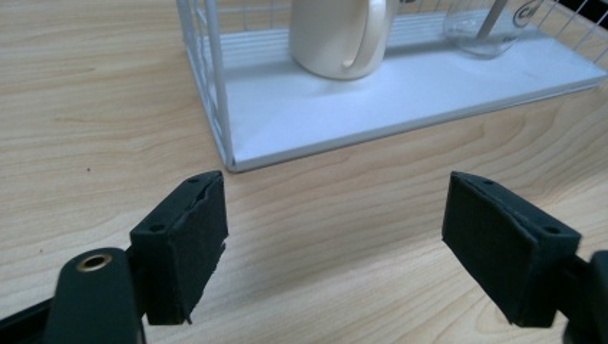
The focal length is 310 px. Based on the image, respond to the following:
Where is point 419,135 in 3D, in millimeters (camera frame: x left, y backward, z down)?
(-95, -256, -30)

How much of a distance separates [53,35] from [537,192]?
16.99 inches

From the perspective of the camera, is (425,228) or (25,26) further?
(25,26)

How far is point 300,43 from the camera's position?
0.246m

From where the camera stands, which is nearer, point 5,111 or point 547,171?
point 5,111

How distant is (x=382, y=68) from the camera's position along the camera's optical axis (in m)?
0.280

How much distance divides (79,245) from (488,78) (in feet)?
1.133

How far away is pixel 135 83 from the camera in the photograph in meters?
0.255

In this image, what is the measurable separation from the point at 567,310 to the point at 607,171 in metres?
0.274

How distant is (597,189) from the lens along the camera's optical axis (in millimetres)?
240

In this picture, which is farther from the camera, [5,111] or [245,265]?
[5,111]

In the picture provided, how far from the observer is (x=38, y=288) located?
155 millimetres

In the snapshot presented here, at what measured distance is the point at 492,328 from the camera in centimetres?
16.9

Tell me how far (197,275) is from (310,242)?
0.116 meters

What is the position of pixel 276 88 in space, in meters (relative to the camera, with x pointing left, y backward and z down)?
(0.022, -0.248, -0.067)

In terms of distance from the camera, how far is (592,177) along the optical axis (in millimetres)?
248

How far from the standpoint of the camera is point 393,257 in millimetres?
188

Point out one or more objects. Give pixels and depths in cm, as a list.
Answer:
- cream mug (337, 36): 22.7 cm
